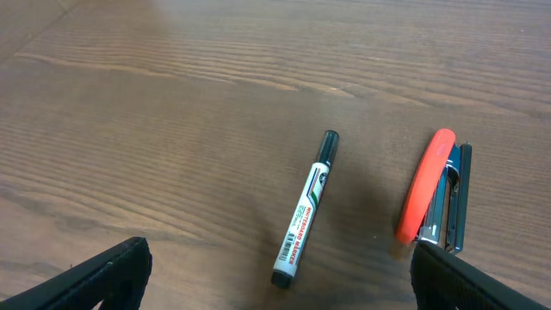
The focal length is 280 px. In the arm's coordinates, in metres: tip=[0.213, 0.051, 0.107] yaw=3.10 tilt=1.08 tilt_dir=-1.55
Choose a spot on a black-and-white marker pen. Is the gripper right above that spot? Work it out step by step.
Black-and-white marker pen: pixel (286, 265)
Spot straight below the gripper: (293, 304)
Error right in the image ~ -0.004 m
Error up in the image ~ 0.022 m
Image right, in the arm's axes = (cos(yaw), sin(yaw)) = (cos(3.10), sin(3.10)) = (-0.999, 0.042)
Image up, in the arm's axes = (-sin(yaw), cos(yaw)) = (-0.042, -0.999)
Move = error right * image right + error up * image up = -0.004 * (-0.999, 0.042) + 0.022 * (-0.042, -0.999) = (0.003, -0.022) m
New position = tip + move = (0.213, 0.051) + (0.003, -0.022) = (0.216, 0.029) m
Distance to move = sqrt(0.003**2 + (-0.022)**2) = 0.022 m
Lined up (within 0.02 m)? 0.022 >= 0.02, so no
